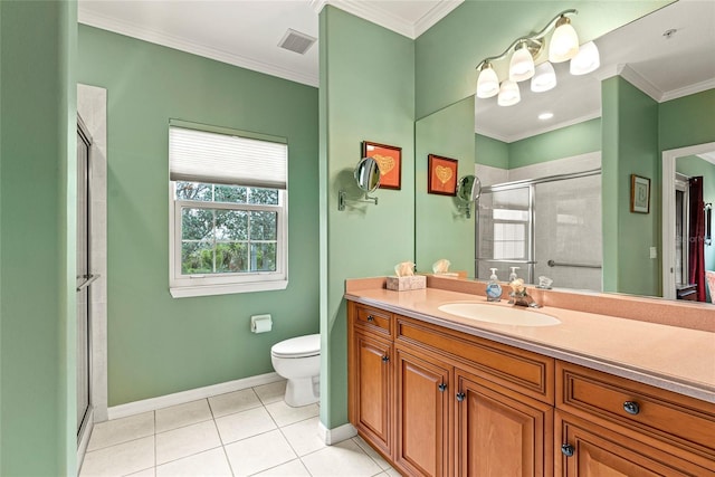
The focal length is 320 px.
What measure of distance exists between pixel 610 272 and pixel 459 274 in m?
0.86

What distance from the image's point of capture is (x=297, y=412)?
7.58 ft

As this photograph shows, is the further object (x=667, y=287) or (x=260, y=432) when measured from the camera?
(x=260, y=432)

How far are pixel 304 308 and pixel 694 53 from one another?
2.80 metres

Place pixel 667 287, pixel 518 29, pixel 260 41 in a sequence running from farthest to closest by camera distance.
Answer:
pixel 260 41
pixel 518 29
pixel 667 287

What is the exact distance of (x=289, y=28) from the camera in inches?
91.1

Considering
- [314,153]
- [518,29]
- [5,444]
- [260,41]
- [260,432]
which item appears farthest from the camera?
[314,153]

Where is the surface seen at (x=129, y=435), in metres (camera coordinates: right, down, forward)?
(-1.44, 1.24, 2.04)

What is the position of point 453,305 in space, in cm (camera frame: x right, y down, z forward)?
(49, 35, 168)

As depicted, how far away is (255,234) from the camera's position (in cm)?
280

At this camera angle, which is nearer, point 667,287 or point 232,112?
point 667,287

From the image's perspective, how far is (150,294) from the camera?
2354mm

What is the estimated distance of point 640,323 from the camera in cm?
125

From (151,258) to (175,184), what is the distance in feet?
1.90

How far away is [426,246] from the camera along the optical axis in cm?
233

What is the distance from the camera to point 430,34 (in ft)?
7.33

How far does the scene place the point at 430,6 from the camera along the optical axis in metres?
2.11

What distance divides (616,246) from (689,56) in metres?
0.73

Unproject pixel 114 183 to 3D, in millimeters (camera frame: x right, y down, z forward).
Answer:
(-1677, -378, 2242)

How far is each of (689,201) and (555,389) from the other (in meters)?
0.86

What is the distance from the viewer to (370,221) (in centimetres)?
214

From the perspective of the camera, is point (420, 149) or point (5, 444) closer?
point (5, 444)

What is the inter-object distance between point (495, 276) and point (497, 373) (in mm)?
768
